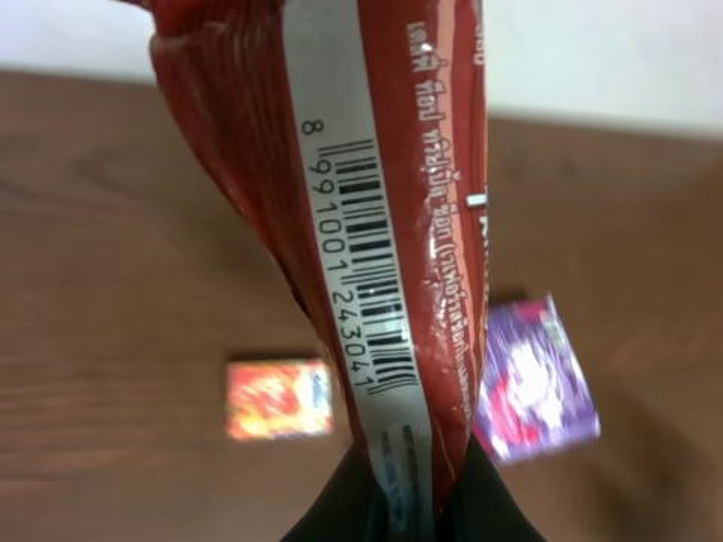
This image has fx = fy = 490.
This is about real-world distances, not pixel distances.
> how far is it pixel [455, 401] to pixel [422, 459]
10mm
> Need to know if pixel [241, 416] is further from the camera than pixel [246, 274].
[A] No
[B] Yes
A
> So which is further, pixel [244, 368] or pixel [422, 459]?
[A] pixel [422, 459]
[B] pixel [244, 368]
B
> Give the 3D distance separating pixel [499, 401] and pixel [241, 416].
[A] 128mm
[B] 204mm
B
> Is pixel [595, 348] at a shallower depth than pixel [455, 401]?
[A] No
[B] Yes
A
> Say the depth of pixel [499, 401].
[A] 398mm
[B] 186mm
A
